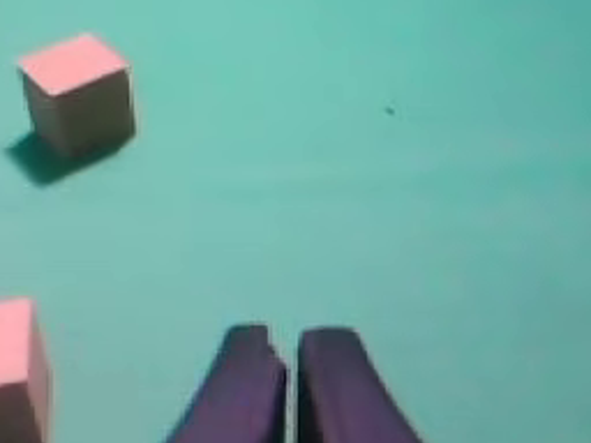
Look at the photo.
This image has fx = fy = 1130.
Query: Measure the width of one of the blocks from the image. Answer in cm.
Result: 3.8
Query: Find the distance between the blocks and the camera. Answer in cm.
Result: 39.9
